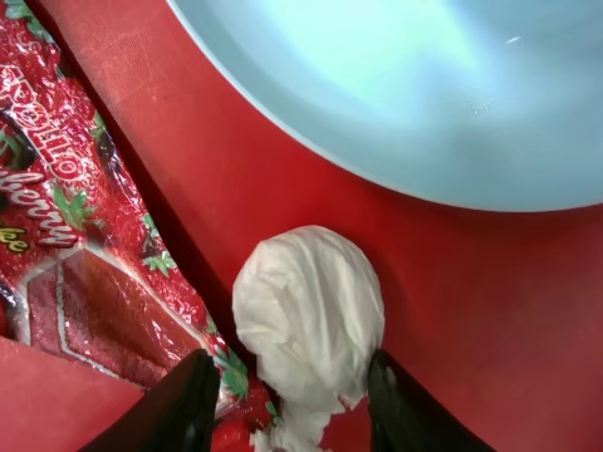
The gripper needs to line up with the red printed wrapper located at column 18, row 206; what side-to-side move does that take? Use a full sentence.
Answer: Measured left/right from the fingertips, the red printed wrapper sits 2.7in to the left.
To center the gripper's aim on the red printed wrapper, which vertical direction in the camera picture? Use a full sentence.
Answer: In this camera frame, the fingers aim at the red printed wrapper once they move up.
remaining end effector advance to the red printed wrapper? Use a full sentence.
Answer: The approach-axis offset between the TCP and the red printed wrapper is 0.9in.
